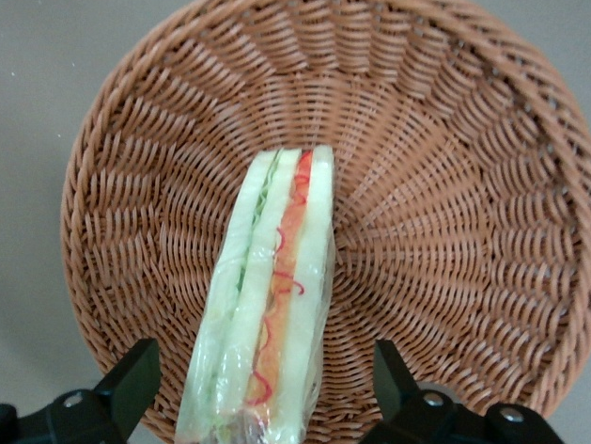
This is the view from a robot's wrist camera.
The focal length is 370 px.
[request] Need the farther of the sandwich at (x=271, y=309) and the basket at (x=444, y=166) from the camera.
[reply] the basket
[request] From where this photo was taken, how far away is pixel (x=423, y=182) (centimetres)?
[reply] roughly 21.7 cm
[request] Along the viewing direction, how far away is pixel (x=23, y=294) (centimetres)?
[reply] roughly 28.8 cm
[request] What is the depth value of pixel (x=461, y=424) (centimetres)?
[reply] roughly 9.9 cm
